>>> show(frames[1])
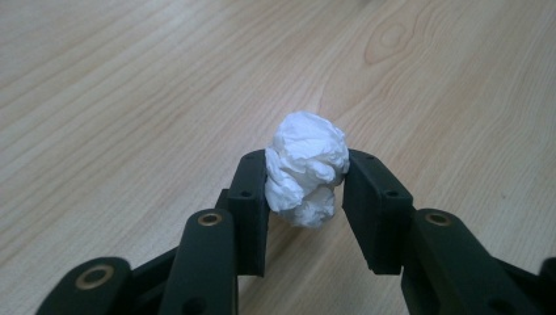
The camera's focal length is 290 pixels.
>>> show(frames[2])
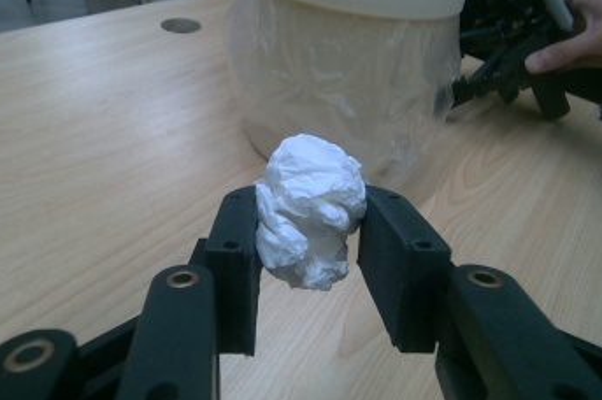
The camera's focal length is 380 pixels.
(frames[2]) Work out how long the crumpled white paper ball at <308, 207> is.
1.6 inches

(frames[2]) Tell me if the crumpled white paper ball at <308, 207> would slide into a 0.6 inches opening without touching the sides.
Nope

